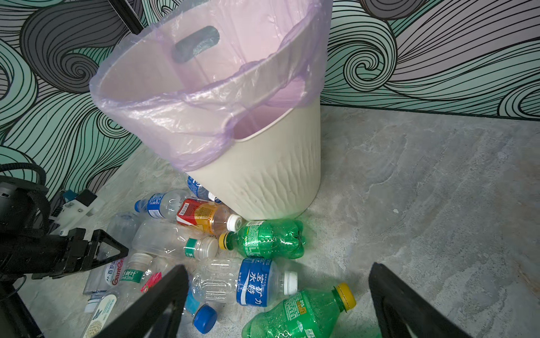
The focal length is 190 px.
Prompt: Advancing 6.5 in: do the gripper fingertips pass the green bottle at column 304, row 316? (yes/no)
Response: Yes.

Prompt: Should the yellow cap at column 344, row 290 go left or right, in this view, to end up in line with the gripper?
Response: Left.

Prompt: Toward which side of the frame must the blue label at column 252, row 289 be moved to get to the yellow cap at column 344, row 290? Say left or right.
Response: Right.

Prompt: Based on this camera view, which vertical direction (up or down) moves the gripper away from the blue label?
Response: Up.

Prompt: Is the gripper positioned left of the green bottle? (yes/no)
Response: Yes.

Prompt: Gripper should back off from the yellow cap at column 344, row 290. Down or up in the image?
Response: Up.

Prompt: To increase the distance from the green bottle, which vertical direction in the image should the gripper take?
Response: Up.

